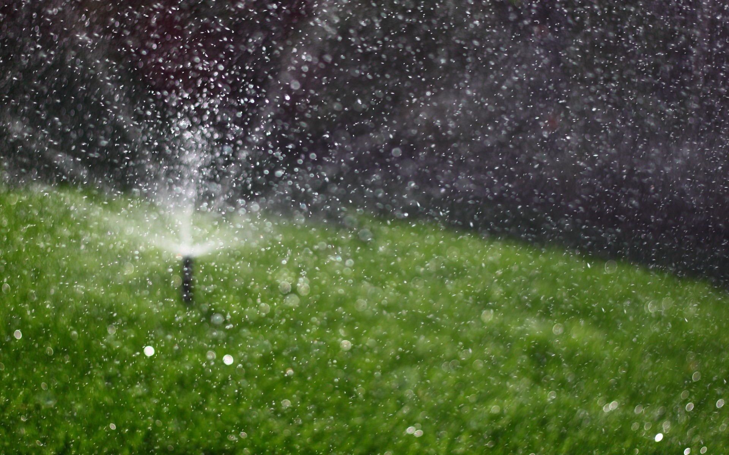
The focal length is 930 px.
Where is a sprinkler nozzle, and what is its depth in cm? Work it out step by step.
Position in the image: (186, 280)
Endpoints: (186, 303), (187, 256)
Apparent size = sqrt((187 - 186)^2 + (303 - 256)^2) = 47 px
Actual size ≈ 8.5 cm
Depth = focal length * actual size / apparent size = 930 * 8.5 / 47 = 168.2 cm
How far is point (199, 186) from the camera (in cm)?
192.0
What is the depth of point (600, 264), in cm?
200.4
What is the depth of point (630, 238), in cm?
212.0
